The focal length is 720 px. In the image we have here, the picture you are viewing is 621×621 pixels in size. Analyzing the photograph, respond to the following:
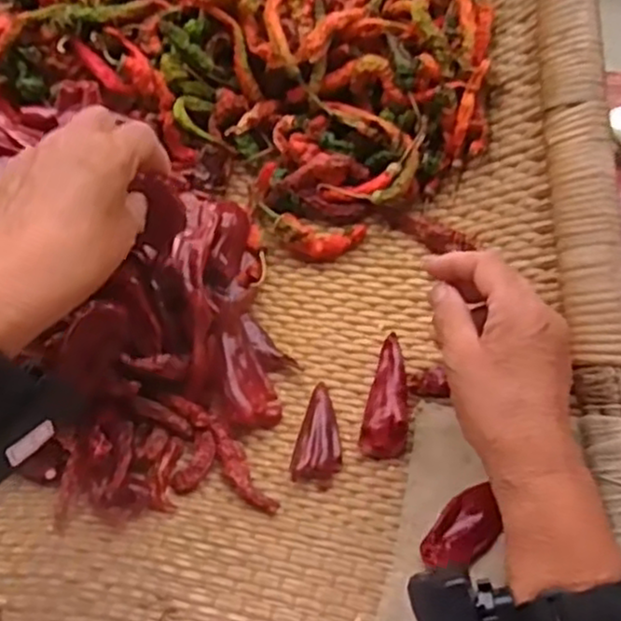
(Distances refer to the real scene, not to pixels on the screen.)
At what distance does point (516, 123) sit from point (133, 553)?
0.381 metres

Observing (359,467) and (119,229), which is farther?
(359,467)

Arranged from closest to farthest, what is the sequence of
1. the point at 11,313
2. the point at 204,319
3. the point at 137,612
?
the point at 11,313
the point at 137,612
the point at 204,319

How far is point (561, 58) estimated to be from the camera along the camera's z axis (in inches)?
19.14

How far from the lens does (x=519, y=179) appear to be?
50.2 cm

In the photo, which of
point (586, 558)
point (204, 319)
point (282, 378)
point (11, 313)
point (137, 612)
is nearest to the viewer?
point (11, 313)

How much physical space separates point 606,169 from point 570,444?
185mm

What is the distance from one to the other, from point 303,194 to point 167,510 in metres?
0.241

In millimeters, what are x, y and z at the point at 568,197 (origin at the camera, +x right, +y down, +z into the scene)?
(166, -73, 457)

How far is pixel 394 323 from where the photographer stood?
0.503 meters

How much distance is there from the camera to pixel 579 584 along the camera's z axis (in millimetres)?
335

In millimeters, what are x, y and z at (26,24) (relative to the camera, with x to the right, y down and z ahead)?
(-214, -215, 533)

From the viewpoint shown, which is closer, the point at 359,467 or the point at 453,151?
the point at 359,467

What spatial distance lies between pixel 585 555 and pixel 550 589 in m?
0.023

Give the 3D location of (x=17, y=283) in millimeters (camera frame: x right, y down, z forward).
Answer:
(-123, -11, 303)

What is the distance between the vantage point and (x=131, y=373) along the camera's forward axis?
432mm

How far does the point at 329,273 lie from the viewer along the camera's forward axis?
523 mm

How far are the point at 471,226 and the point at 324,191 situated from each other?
0.363 feet

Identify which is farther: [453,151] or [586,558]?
[453,151]

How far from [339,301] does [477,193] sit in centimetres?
13.0

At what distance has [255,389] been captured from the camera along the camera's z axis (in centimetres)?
46.3

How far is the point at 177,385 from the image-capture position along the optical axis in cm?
44.3

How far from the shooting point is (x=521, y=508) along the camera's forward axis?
35.4 centimetres
